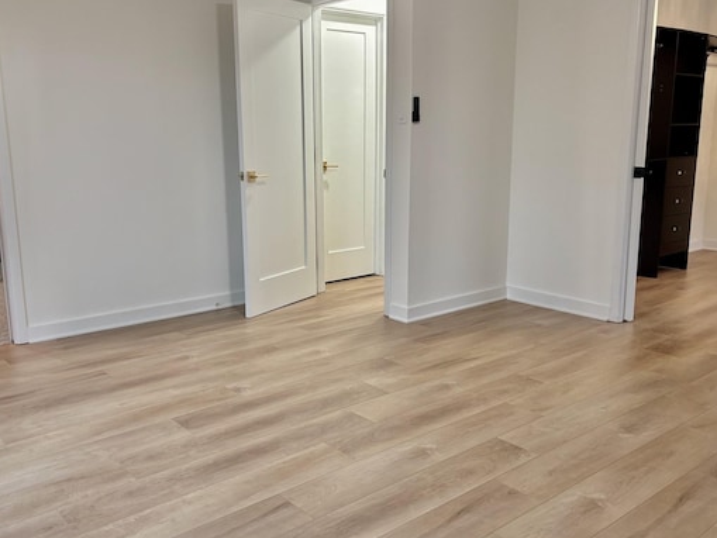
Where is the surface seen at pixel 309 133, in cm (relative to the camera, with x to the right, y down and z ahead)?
(-35, -97, 460)

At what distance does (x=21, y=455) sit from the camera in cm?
245

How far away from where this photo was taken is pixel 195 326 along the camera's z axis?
4.12 meters

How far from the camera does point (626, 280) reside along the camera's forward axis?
422 centimetres

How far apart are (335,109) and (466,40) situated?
139 cm

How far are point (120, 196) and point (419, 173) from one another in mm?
1863

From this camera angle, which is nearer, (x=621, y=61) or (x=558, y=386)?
(x=558, y=386)

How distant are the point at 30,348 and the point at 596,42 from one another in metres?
3.86

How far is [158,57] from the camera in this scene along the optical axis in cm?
398

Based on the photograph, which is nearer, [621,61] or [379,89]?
[621,61]

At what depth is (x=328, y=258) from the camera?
5412 mm

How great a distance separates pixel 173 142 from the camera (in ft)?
13.6

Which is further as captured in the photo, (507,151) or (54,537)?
(507,151)

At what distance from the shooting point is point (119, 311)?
407 centimetres

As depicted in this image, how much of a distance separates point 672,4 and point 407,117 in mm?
3290

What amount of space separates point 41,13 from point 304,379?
2.49m

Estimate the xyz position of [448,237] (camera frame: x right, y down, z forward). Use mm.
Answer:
(597, -211, 4360)

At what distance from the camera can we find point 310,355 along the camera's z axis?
3.59 m

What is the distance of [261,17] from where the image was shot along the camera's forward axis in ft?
13.4

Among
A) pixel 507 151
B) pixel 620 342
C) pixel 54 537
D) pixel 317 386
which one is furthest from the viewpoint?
pixel 507 151

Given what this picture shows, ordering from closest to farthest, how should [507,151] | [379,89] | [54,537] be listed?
[54,537] < [507,151] < [379,89]

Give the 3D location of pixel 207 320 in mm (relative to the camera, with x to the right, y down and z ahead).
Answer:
(-992, 338, 4244)

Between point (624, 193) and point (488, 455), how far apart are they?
2273 mm
